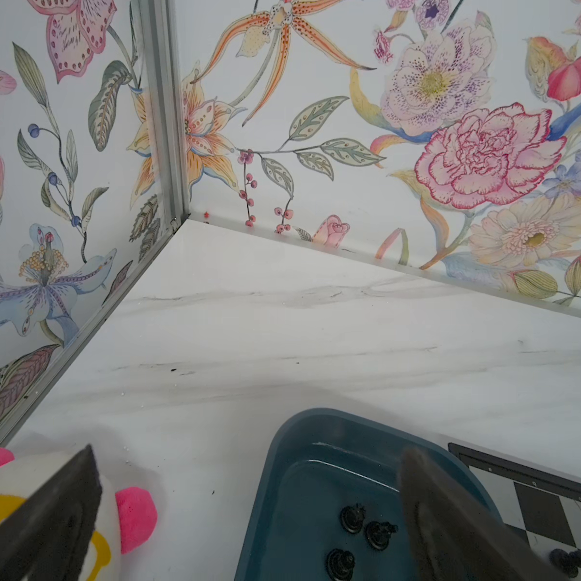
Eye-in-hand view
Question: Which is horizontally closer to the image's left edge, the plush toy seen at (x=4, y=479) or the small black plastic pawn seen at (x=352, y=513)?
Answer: the plush toy

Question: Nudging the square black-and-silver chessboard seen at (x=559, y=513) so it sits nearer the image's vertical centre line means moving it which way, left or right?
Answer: left

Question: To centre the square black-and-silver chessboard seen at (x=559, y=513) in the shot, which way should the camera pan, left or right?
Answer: right

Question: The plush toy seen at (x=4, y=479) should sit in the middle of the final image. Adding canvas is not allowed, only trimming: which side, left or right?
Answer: right

